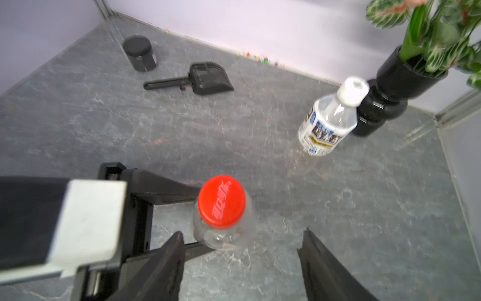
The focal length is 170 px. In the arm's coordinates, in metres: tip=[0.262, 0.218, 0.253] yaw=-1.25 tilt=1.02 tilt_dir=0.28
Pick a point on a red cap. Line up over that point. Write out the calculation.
Red cap: pixel (221, 200)
Spot straight below the gripper: (232, 252)
Gap right in the picture ≈ -0.013 m
Gap up in the picture ≈ 0.020 m
Picture right, in the arm's axes = (cos(yaw), sin(yaw)) = (cos(-1.25), sin(-1.25)) = (0.315, -0.949)
Picture up, in the arm's axes = (-sin(yaw), cos(yaw)) = (0.949, 0.315)
Move = gap right × picture right + gap up × picture up = -0.013 × (0.315, -0.949) + 0.020 × (0.949, 0.315) = (0.015, 0.019) m
New position = tip + move = (0.262, 0.218) + (0.015, 0.019) = (0.277, 0.237) m
Distance to move = √(0.015² + 0.019²) = 0.024 m
Lined up before moving (within 0.02 m)? 0.024 ≥ 0.02, so no
